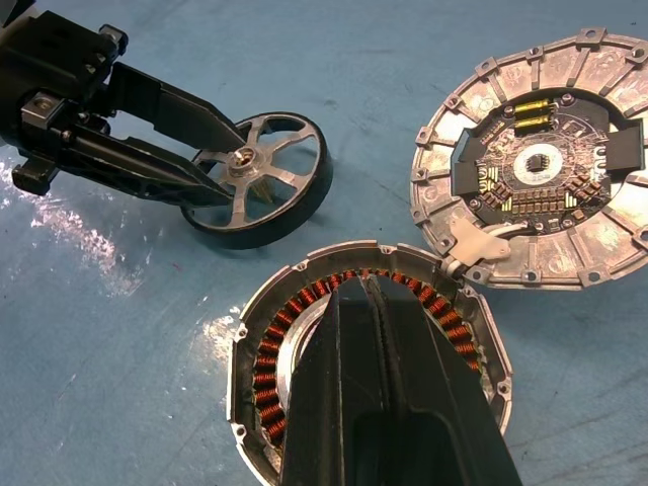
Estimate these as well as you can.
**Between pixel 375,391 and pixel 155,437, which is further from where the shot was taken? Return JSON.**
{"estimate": "pixel 155,437"}

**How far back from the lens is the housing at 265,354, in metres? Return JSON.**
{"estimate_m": 0.150}

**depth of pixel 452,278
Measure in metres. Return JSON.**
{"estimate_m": 0.146}

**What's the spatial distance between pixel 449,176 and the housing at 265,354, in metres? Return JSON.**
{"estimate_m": 0.099}

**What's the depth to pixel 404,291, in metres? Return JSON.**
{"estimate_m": 0.090}

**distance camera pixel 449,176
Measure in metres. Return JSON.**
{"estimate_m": 0.159}

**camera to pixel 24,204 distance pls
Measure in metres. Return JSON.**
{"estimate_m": 0.279}

